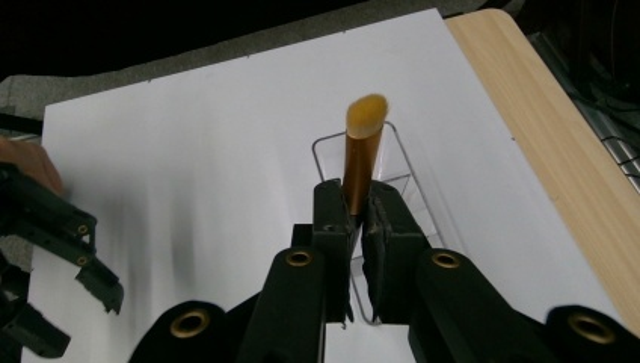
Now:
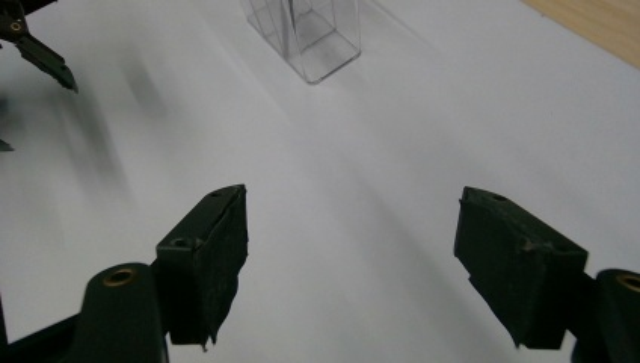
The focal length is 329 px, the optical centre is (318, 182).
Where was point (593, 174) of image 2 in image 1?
out of view
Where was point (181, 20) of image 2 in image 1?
[260, 162]
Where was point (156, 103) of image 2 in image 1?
[205, 261]
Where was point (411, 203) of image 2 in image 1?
out of view
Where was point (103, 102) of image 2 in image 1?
[157, 230]
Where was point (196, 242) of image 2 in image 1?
on the gripper
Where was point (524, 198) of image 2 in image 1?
out of view
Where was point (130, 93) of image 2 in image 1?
[185, 233]
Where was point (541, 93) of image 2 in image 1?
out of view
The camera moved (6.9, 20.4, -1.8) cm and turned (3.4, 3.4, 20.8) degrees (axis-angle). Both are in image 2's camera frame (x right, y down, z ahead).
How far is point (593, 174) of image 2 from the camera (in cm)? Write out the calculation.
Same point in image 1: out of view, so can't triangulate
Estimated depth: about 21.8 cm
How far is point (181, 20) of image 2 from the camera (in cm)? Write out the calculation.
Same point in image 1: (260, 162)
Lens distortion: small
Without the rotation = (260, 162) rotated by (-3.4, -3.4, -20.8) degrees = (240, 207)
Shift in y = 207 - 20 = 187 px
Pixels from centre = 207 - 182 = 25 px
Depth = (focal length * move down - pixels from centre * move ahead) / shift = (329 * 20.4 - 25 * (-1.8)) / 187 = (6711.6 - (-45)) / 187 = 6756.6 / 187 = 36.1 cm
